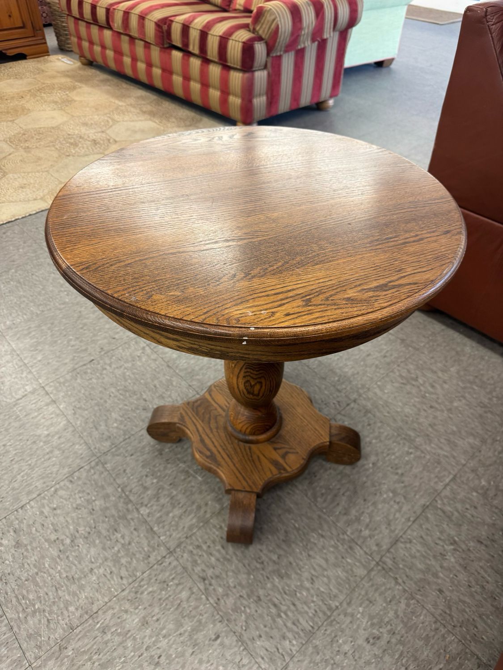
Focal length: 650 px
[request] So how far away from us is the sofa cushion @ [219, 38] in this picture in m?
[reply] About 3.00 m
[request] Estimate the distance that separates pixel [177, 64] and the carved table base @ [255, 454]. (in m)
[reply] About 2.52 m
[request] What is the depth value of pixel [415, 502] in m?
[reply] About 1.60 m
[request] Please tell me the depth of the scrolled foot @ [241, 517] as seen from the camera. (in m)
[reply] About 1.50 m
[request] Tell me the distance from the viewpoint to the carved table base. (in m)
[reply] About 1.61 m
[request] Pixel [177, 64] and pixel [187, 556]: which of them is farther from the lens?
[reply] Pixel [177, 64]
[request] Pixel [367, 190] is how far from the camera in m?
[reply] About 1.36 m
